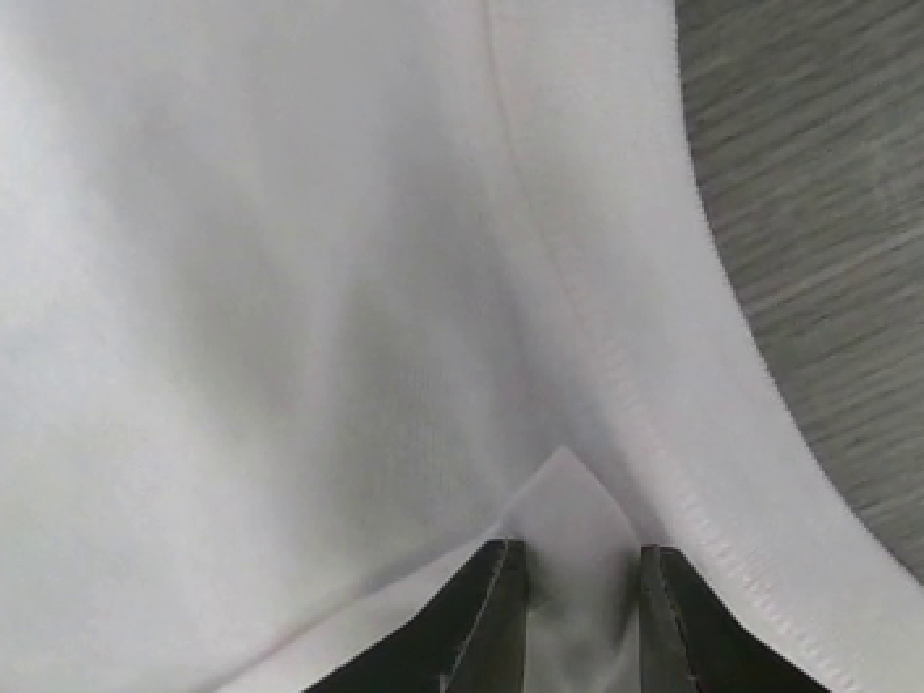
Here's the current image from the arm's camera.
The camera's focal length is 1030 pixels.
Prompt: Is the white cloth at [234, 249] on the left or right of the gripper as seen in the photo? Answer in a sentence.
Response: The white cloth at [234, 249] lies to the gripper's left.

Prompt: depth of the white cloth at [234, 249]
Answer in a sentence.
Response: Measured from the camera, the white cloth at [234, 249] is 14.3 centimeters away.

